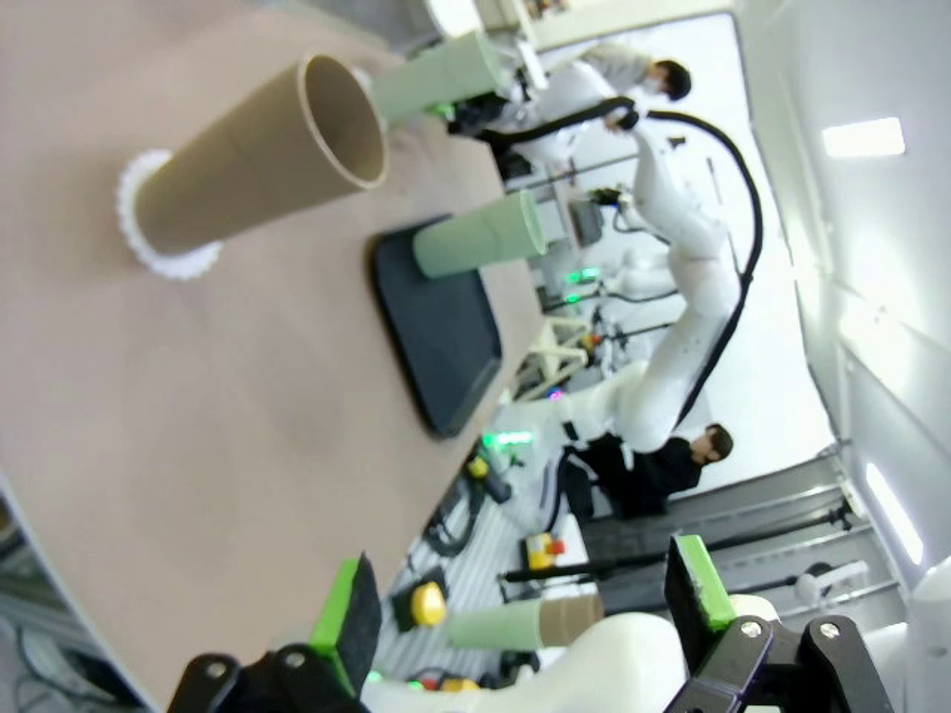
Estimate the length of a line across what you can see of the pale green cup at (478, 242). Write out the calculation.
Actual span ≈ 7.1 cm
Edges: (470, 211), (485, 265)
Span in pixels = sqrt((485 - 470)^2 + (265 - 211)^2) = 56 px
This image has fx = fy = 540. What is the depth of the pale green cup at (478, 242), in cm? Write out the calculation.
Distance = focal length * actual span / span in pixels = 540 * 7.1 / 56 = 68.5 cm
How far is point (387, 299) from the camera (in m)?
0.583
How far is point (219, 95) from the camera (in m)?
0.392
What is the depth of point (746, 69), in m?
3.067
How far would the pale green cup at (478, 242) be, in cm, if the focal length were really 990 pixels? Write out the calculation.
Distance = focal length * actual span / span in pixels = 990 * 7.1 / 56 = 125.5 cm
